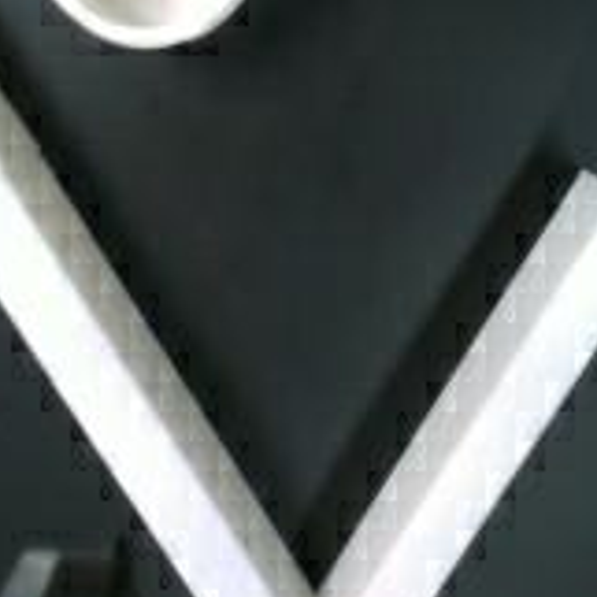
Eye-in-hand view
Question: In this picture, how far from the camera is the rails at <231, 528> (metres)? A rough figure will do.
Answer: about 0.22m

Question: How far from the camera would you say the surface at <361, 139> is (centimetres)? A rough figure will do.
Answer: about 23cm

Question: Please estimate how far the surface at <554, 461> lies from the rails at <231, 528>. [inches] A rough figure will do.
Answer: about 5in

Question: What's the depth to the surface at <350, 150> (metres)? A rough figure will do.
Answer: about 0.23m

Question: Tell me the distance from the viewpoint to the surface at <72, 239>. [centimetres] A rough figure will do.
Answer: about 22cm

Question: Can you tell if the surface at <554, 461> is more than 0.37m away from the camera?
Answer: no

